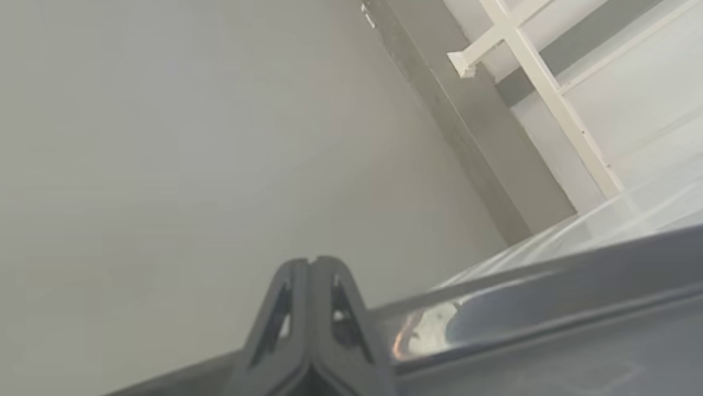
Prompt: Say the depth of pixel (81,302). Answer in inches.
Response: 25.0 inches

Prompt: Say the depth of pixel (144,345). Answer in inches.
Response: 26.0 inches

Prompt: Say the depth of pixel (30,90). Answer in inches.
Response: 27.4 inches

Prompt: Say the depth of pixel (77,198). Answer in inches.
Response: 26.8 inches

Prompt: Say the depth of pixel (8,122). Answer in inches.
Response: 26.1 inches

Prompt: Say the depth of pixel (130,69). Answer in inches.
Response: 31.4 inches

